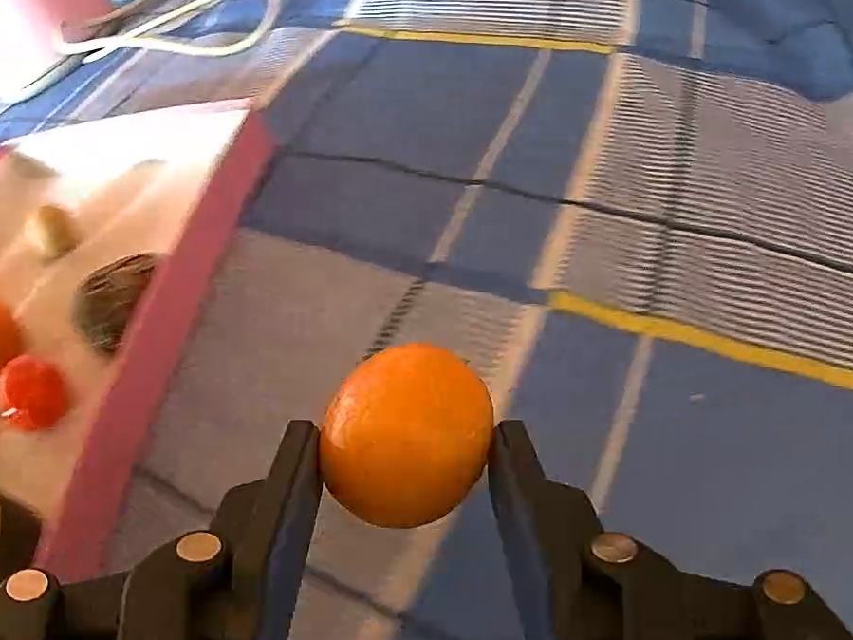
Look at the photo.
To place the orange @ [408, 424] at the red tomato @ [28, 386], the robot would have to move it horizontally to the left in the image.
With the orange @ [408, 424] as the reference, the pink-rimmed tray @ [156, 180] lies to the left in the picture.
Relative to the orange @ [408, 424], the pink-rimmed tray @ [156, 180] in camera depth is farther.
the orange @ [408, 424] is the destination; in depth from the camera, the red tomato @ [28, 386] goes closer
